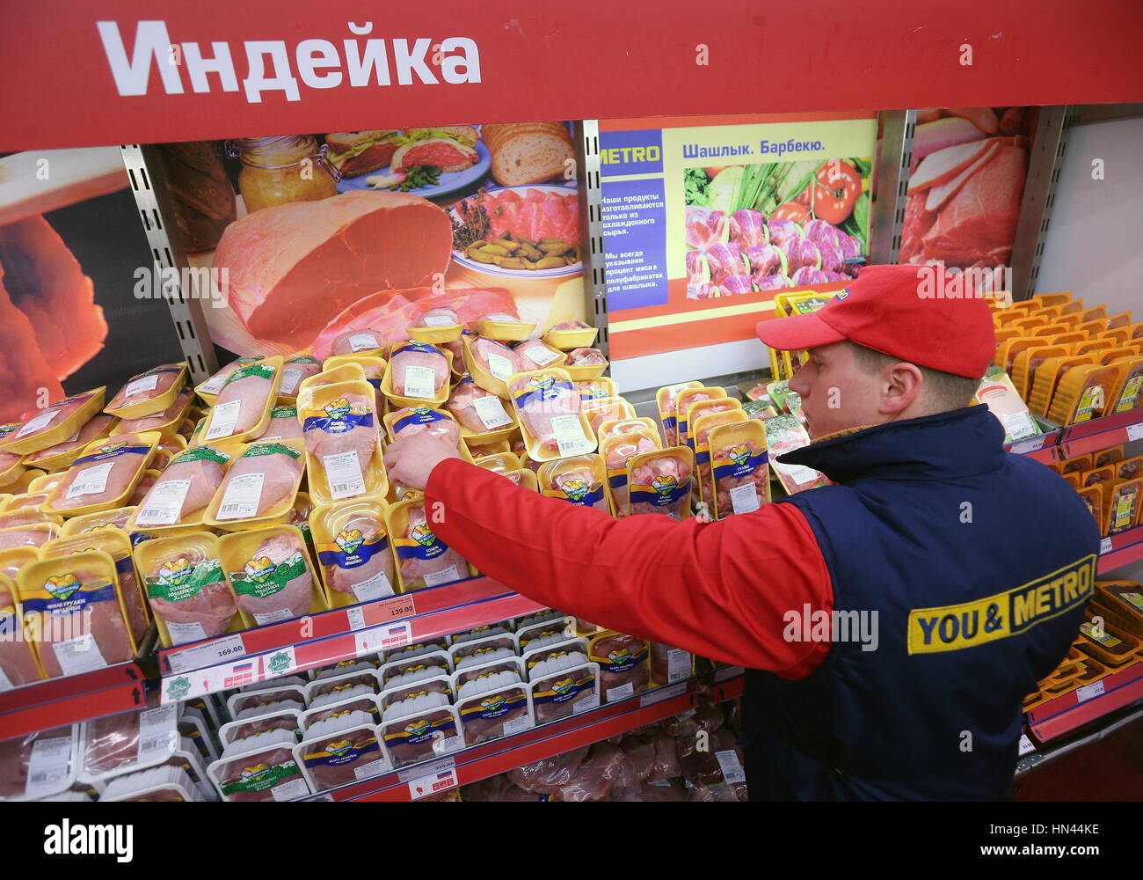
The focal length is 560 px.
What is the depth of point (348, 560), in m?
1.298
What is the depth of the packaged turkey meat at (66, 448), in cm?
151.5
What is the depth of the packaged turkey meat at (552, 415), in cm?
158.0
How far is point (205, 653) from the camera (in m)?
1.185
